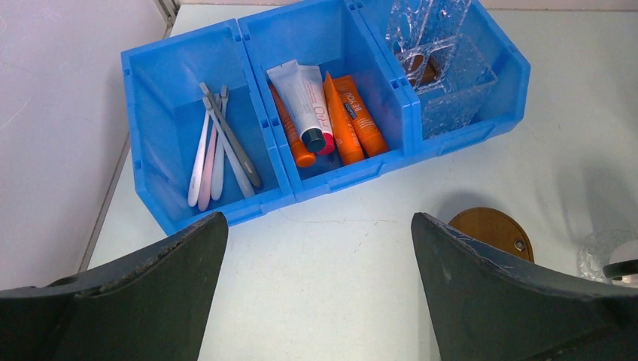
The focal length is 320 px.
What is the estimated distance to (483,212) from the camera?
15.40 inches

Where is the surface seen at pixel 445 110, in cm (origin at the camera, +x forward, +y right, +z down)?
(39.7, 15.2, -8.7)

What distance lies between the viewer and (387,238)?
0.411m

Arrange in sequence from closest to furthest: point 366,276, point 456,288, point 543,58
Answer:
point 456,288, point 366,276, point 543,58

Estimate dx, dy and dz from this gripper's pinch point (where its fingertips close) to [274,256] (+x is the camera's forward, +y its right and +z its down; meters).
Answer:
(0.260, -0.057, 0.076)

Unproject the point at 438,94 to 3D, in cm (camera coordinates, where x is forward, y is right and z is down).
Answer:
(49.0, 17.8, -13.2)

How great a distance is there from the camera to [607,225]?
1.325 ft

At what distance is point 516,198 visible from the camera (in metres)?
0.424

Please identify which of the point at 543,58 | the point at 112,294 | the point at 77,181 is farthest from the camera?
the point at 543,58

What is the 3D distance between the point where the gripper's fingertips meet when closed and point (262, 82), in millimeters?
275

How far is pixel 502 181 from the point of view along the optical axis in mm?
435

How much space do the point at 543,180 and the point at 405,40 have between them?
0.861ft

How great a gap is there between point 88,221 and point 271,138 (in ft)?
1.084

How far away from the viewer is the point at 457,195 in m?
0.430

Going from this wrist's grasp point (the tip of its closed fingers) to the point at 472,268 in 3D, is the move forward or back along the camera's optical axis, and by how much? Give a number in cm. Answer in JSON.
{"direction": "back", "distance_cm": 5.9}

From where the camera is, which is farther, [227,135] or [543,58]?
[543,58]

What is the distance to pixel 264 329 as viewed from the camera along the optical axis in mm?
376

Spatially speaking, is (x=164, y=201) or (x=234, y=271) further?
(x=234, y=271)

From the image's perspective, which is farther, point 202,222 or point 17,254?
point 17,254

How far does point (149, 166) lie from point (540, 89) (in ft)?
1.830

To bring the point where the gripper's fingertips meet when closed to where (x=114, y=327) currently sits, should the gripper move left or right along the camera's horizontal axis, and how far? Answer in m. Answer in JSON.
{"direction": "left", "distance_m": 0.043}

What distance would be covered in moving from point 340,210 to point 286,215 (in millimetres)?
72

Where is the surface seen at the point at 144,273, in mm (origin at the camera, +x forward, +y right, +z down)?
(82, -45, 24)

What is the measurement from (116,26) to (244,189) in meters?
0.346

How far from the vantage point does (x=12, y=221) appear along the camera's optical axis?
0.364 metres

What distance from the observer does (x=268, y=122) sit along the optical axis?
0.351 meters

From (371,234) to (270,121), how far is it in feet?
0.620
